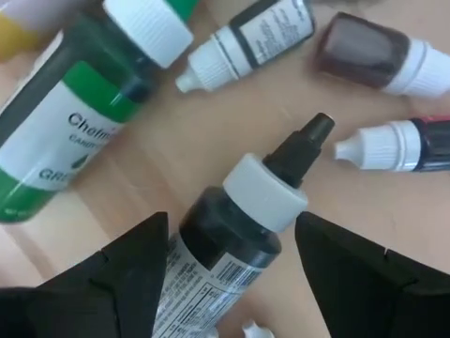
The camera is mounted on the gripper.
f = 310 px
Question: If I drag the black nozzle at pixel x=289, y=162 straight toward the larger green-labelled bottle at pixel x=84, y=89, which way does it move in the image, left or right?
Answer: Left

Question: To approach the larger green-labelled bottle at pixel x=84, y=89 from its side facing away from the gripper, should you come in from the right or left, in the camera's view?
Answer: Left

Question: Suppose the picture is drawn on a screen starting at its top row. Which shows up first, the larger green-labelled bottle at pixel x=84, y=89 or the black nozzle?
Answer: The larger green-labelled bottle

